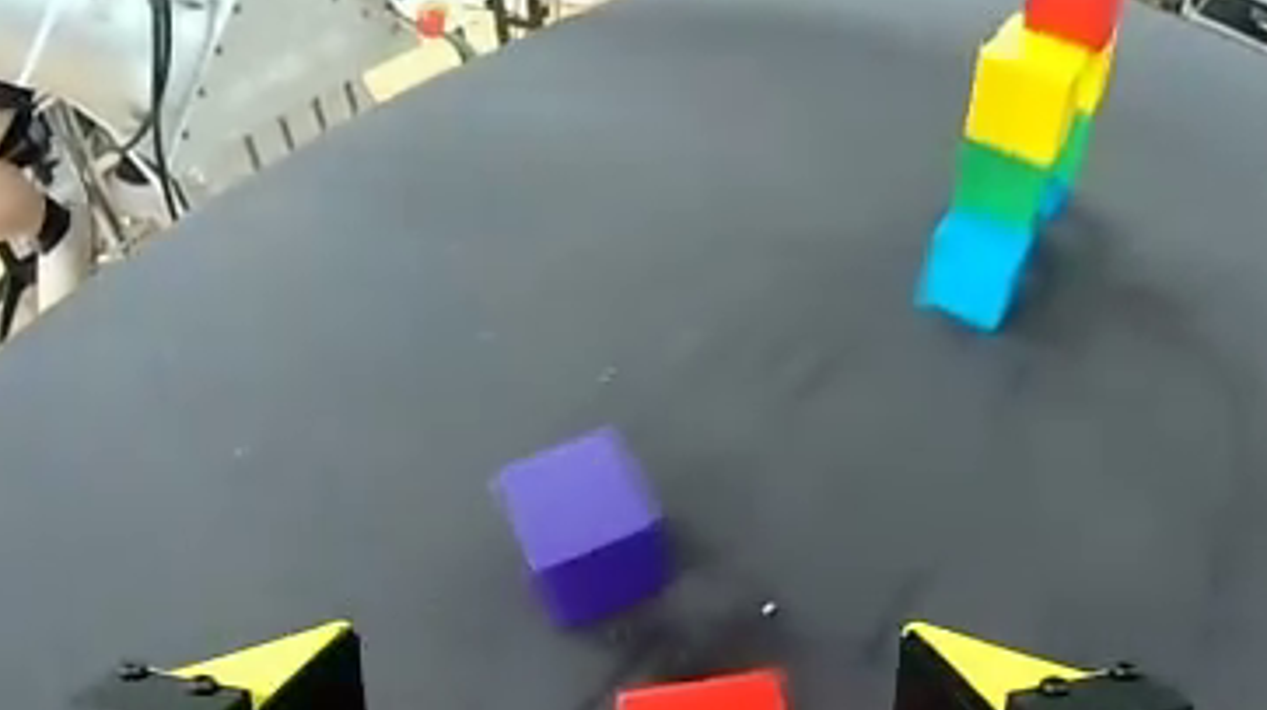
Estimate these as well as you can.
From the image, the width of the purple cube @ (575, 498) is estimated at 3.0 cm.
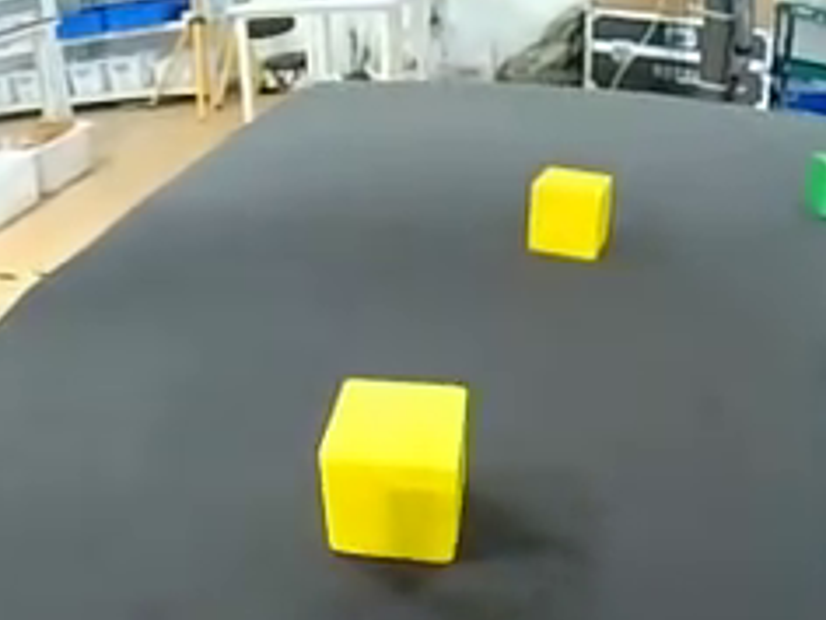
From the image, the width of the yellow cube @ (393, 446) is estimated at 3.1 cm.
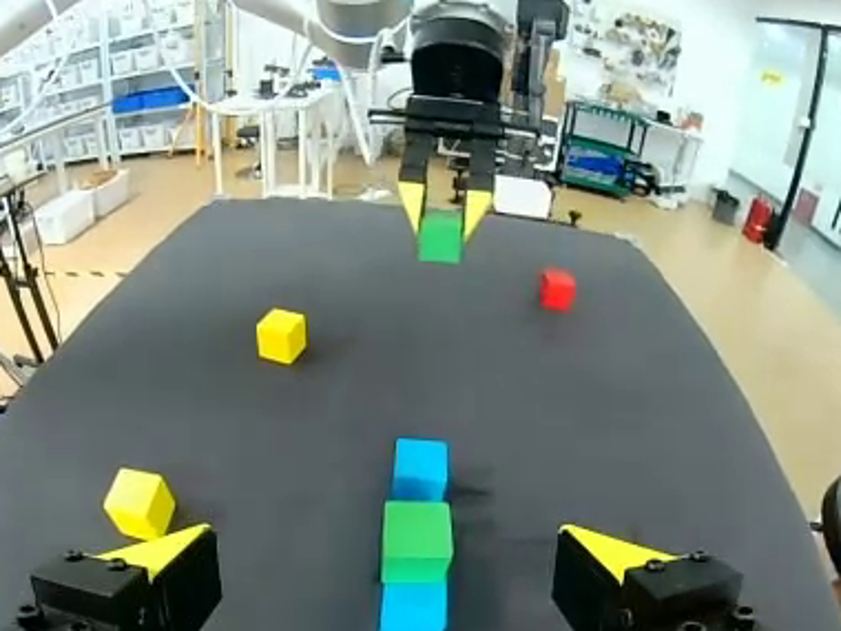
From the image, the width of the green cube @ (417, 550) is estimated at 3.0 cm.
